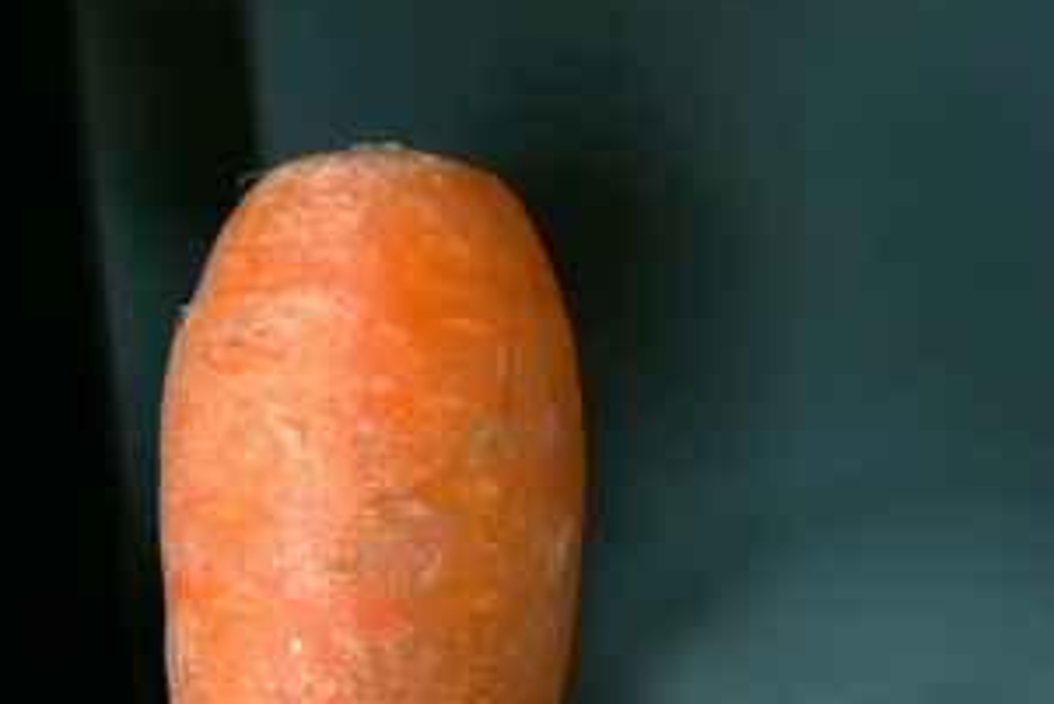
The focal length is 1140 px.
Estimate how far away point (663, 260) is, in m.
0.11
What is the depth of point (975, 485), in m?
0.12
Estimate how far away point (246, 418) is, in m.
0.07
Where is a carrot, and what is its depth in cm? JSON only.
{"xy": [369, 394], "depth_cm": 7.0}
